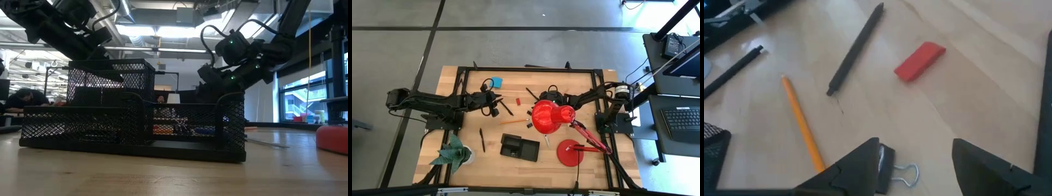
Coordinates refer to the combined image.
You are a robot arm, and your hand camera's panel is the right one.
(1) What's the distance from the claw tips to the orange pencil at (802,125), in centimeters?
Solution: My estimate: 14.1 cm.
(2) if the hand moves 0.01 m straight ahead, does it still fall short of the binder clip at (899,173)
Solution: yes
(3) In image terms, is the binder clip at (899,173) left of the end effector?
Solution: yes
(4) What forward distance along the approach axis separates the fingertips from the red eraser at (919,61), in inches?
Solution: About 3.9 in, forward only.
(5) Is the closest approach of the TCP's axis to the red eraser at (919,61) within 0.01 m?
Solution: no
